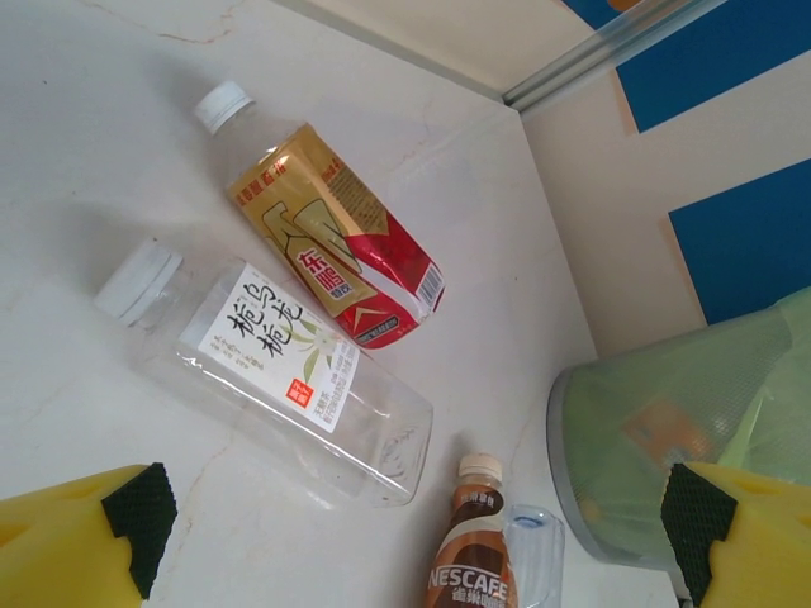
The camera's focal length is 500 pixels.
Query: A box must be placed so both the brown Nescafe bottle at 472,565 and the gold-and-red bottle at 336,252 are to its right in the image. Which one should it sit just beside, the gold-and-red bottle at 336,252 or the brown Nescafe bottle at 472,565?
Options: the brown Nescafe bottle | the gold-and-red bottle
Result: the gold-and-red bottle
Query: Suppose the gold-and-red bottle at 336,252 is to be moved into the brown Nescafe bottle at 472,565's column of the photo. Is the needed shift toward the left?
Options: yes | no
Result: no
Query: To blur out the part of the bin at 634,456 for privacy, which half of the image can stay sharp, left or right?
Options: left | right
Result: left
Query: For the slowest grab of the bin at 634,456, should the gripper parked at the left or right edge of the picture be used?
Options: right | left
Result: left
Query: Scanning the photo from top to bottom, which of the brown Nescafe bottle at 472,565 or the gold-and-red bottle at 336,252 would you reach last?
Options: the gold-and-red bottle | the brown Nescafe bottle
Result: the brown Nescafe bottle
